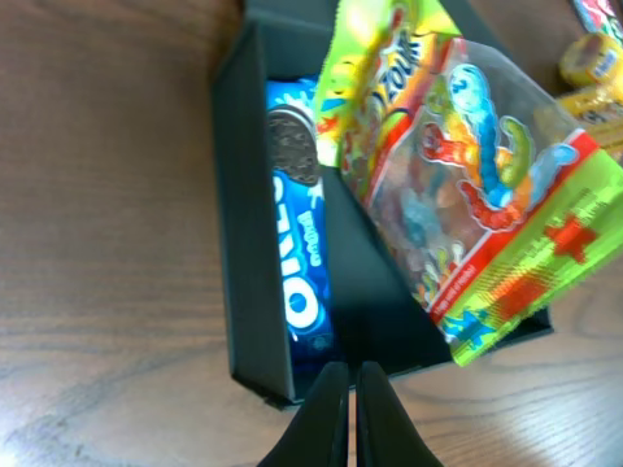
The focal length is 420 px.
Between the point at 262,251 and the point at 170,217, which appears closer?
the point at 262,251

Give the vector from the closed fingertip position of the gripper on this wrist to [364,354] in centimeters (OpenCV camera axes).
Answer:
(2.9, 5.0, 19.3)

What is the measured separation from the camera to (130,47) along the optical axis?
25.2 centimetres

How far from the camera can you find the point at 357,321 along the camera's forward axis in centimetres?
29.7

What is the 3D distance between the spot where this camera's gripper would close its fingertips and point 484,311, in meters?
0.116

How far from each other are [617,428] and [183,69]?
53.5cm

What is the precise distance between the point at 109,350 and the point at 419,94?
204 mm

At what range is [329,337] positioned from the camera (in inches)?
9.67

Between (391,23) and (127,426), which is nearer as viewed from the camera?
(391,23)

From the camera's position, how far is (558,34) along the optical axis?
0.456 m

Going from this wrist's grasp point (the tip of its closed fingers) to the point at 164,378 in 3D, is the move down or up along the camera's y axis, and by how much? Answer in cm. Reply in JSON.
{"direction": "down", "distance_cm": 4.6}

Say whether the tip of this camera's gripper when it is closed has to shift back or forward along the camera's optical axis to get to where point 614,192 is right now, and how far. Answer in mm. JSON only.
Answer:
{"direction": "forward", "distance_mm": 29}

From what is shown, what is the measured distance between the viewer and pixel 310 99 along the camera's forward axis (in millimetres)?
252

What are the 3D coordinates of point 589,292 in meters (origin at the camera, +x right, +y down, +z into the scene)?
(0.300, 0.064, 0.425)

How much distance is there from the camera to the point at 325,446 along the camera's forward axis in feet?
0.193

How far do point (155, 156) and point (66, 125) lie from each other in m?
0.045

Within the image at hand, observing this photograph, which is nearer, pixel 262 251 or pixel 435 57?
pixel 435 57

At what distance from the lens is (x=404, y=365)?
0.749 ft

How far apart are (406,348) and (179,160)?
19.1 centimetres

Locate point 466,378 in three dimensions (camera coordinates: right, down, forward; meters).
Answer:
(0.128, 0.119, 0.336)

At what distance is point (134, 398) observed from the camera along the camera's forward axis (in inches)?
9.15

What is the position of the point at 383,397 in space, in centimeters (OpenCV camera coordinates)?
(1.3, 2.9, 7.3)

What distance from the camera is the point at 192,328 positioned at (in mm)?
249

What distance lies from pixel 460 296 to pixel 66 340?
19.7 cm

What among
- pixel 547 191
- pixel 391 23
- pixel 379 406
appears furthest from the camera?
pixel 391 23

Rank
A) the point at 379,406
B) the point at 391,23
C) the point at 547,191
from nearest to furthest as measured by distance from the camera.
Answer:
1. the point at 379,406
2. the point at 547,191
3. the point at 391,23

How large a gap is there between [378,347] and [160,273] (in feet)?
0.509
